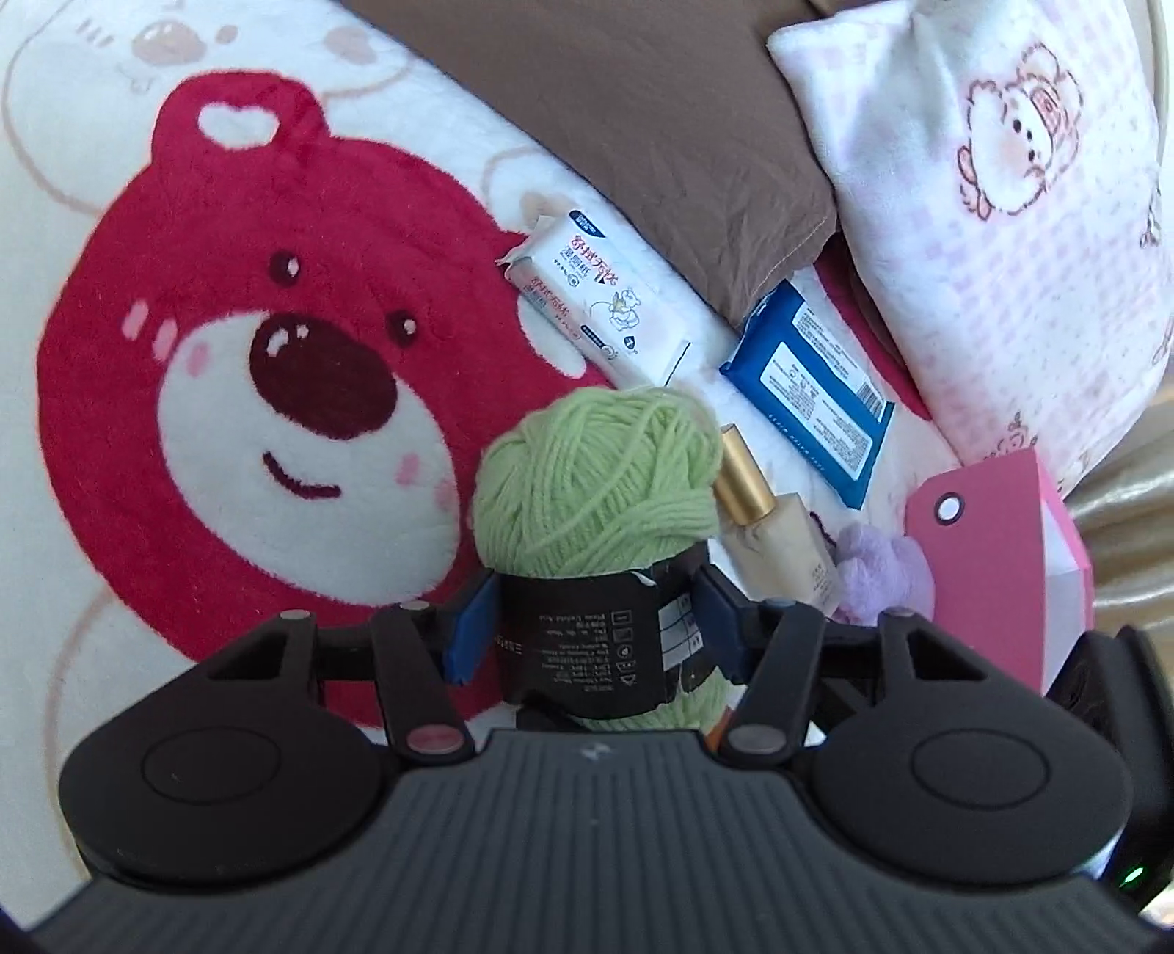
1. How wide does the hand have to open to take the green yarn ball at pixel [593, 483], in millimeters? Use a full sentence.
In reality, the green yarn ball at pixel [593, 483] is 67 mm wide.
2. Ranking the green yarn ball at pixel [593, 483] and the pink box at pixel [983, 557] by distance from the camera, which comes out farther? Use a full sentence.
When the green yarn ball at pixel [593, 483] and the pink box at pixel [983, 557] are compared by camera distance, the farther is the pink box.
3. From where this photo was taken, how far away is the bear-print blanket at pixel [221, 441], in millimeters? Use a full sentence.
The bear-print blanket at pixel [221, 441] is at a depth of 142 mm.
